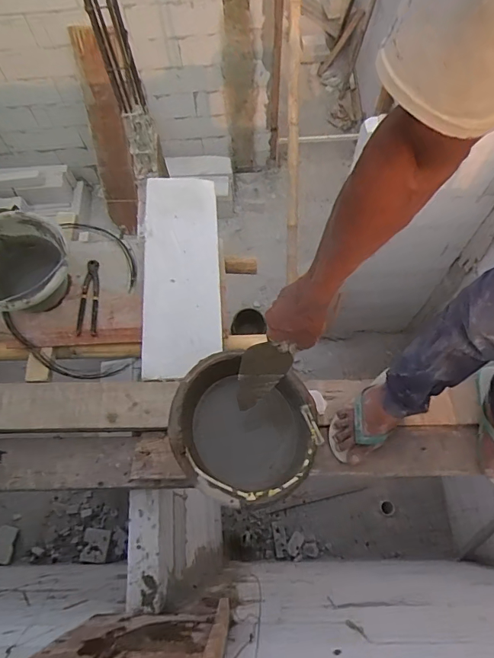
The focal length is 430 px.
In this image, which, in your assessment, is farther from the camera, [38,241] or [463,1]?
[38,241]

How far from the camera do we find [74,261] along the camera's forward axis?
1.201 metres

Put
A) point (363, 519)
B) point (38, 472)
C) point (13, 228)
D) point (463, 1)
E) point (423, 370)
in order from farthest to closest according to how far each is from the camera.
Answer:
point (363, 519) > point (13, 228) > point (38, 472) > point (423, 370) > point (463, 1)

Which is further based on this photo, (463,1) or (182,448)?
(182,448)

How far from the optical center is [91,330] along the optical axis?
3.784 feet

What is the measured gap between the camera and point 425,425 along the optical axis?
1022mm

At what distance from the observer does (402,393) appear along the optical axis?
871 millimetres

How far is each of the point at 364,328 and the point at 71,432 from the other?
7.239ft

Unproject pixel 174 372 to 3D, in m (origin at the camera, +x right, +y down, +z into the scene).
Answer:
(-0.185, 0.109, 1.101)

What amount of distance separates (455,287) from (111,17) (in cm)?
192.0

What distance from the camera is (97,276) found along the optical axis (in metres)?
1.225

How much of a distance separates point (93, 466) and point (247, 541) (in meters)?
1.828

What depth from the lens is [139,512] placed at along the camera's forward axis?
1.070m

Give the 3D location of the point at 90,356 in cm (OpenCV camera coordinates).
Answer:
(-42.7, 7.4, 118.3)

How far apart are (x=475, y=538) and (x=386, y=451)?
1.720 metres

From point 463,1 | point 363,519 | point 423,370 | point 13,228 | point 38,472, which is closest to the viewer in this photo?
point 463,1

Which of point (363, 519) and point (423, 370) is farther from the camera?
point (363, 519)

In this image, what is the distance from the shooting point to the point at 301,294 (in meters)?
0.577

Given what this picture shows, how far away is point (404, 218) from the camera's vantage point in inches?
17.12

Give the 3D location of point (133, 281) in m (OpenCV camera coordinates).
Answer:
(-0.329, -0.138, 1.259)

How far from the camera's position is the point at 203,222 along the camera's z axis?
1254 mm

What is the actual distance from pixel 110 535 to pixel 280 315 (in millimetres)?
2487

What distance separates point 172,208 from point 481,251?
155.2 cm
